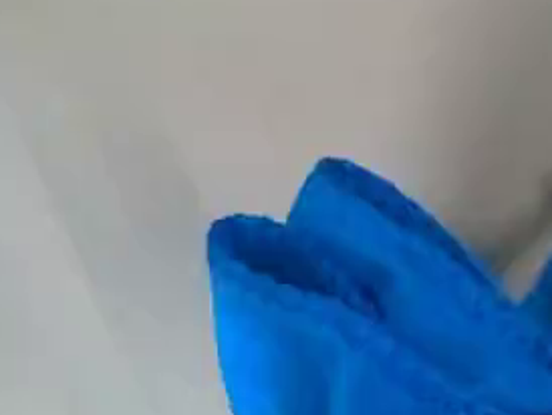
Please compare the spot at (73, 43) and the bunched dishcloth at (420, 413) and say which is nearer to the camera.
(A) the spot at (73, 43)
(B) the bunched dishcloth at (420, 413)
B
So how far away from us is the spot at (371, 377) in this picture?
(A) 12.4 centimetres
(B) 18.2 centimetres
A
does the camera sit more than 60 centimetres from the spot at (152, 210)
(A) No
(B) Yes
A
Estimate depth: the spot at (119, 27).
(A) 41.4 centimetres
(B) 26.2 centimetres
B
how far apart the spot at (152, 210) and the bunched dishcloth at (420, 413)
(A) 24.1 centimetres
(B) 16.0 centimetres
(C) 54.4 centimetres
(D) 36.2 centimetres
B
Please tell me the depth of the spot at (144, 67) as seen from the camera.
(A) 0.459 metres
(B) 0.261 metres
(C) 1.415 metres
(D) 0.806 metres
B
